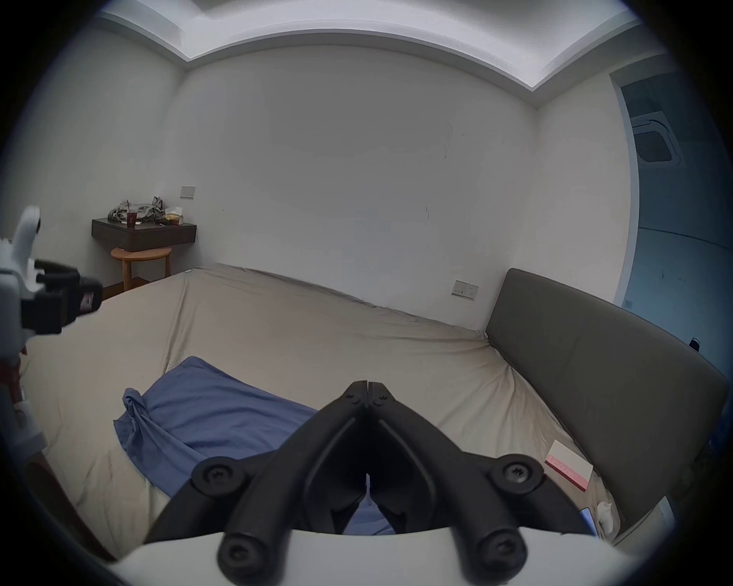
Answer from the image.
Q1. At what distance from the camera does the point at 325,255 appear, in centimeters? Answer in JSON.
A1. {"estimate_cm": 133}

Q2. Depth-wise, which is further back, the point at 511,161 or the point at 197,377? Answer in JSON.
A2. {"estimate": "point at 511,161"}

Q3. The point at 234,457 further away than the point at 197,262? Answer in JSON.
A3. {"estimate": false}

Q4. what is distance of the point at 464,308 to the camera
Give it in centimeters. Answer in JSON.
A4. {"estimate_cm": 139}

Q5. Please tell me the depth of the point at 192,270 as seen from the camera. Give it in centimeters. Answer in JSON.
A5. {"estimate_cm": 109}

